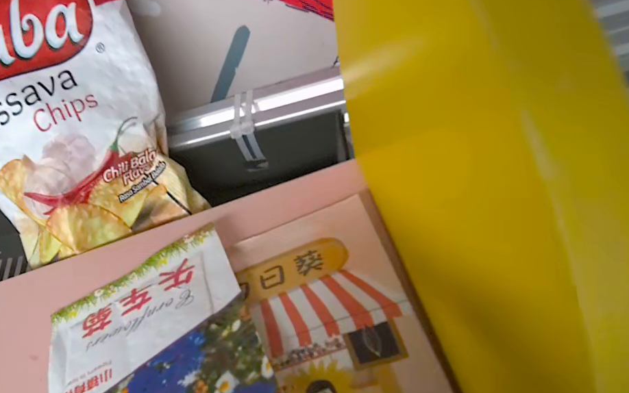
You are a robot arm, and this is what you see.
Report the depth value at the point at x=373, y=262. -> Around 20.4cm
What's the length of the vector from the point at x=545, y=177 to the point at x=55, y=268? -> Around 26.9cm
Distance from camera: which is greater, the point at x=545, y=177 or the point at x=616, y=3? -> The point at x=616, y=3
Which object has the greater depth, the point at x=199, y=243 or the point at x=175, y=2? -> The point at x=175, y=2
